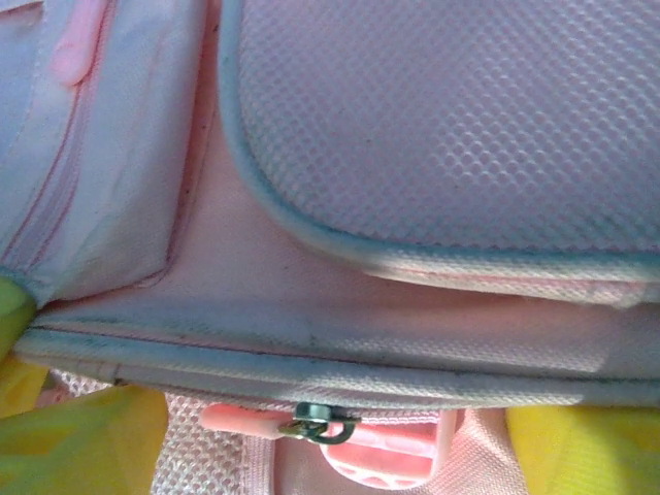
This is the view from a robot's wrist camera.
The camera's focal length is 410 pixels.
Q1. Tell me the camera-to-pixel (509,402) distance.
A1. Maybe 6.7 cm.

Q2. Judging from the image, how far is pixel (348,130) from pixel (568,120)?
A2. My estimate is 3.6 cm.

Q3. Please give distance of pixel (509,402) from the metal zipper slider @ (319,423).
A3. It's about 3.6 cm.

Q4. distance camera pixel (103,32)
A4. 9.3 cm or so.

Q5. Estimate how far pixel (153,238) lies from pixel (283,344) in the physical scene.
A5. The distance is about 3.7 cm.

